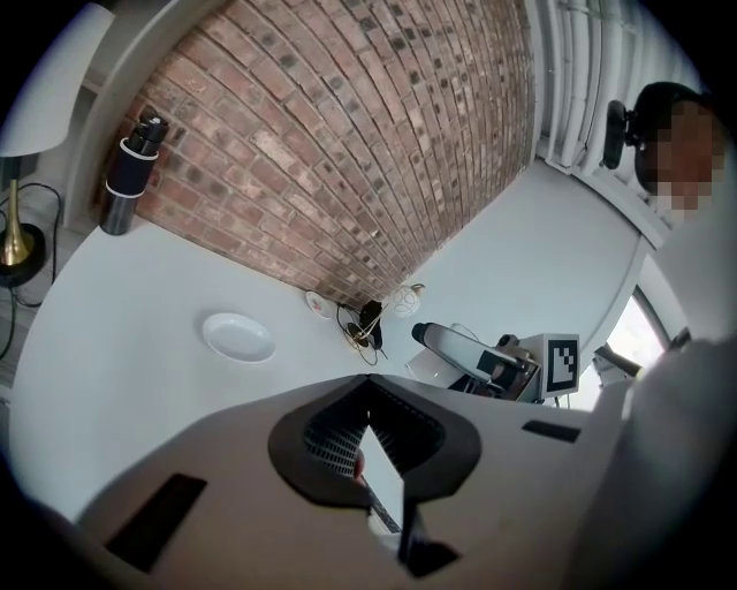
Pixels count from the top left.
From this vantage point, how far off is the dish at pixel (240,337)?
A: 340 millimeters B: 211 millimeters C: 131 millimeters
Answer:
A
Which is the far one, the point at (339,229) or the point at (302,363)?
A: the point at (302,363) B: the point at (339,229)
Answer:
B
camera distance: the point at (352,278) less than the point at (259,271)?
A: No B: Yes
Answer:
A
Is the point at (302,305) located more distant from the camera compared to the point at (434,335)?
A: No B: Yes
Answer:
B
